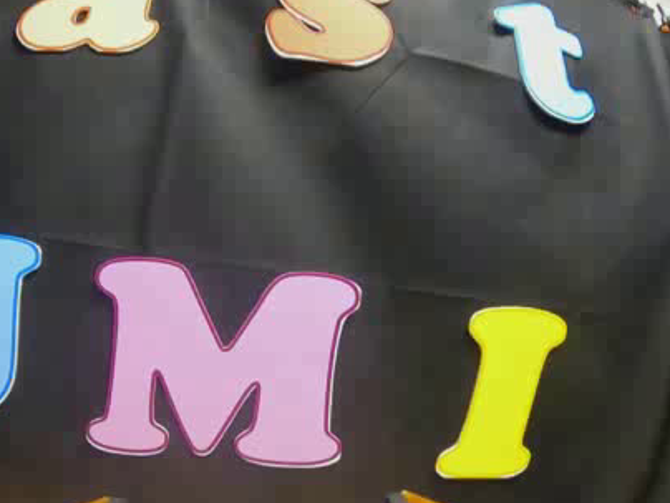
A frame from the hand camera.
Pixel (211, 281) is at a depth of 71.0 cm.
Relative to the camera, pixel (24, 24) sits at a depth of 71.8 cm.
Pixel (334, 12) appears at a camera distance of 82.4 cm.
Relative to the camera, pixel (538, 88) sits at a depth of 87.1 cm.
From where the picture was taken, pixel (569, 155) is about 85.8 cm away.
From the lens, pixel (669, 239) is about 88.1 cm away.
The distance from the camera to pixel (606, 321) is 82.8 cm.
